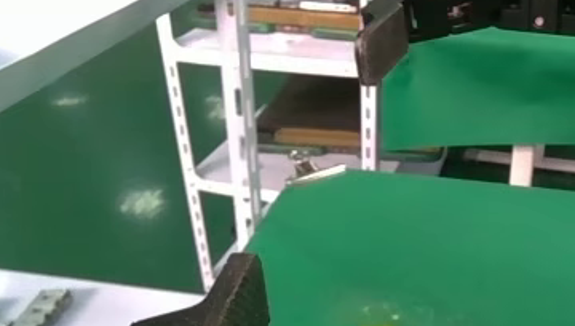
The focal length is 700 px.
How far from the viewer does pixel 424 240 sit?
0.723 meters

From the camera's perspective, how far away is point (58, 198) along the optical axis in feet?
8.299

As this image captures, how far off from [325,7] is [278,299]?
46.16 inches

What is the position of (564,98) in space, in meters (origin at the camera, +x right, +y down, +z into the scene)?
(0.585, -0.141, 1.409)

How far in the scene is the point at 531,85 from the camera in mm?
1425

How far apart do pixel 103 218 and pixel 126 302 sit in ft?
5.266

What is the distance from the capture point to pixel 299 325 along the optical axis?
0.620m

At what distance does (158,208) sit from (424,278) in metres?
1.862

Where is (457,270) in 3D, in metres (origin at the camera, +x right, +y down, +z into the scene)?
(0.170, 0.108, 0.675)

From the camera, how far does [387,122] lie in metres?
1.587

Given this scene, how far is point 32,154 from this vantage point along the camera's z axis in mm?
2814

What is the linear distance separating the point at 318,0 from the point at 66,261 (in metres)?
1.116

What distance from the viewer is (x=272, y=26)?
5.775 ft

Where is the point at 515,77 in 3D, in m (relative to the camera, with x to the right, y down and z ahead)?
(0.481, -0.184, 1.431)

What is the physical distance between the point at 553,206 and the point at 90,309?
549 mm

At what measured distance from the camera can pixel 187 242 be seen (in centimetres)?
226.7

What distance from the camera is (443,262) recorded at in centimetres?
68.7

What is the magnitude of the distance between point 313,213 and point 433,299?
0.623ft
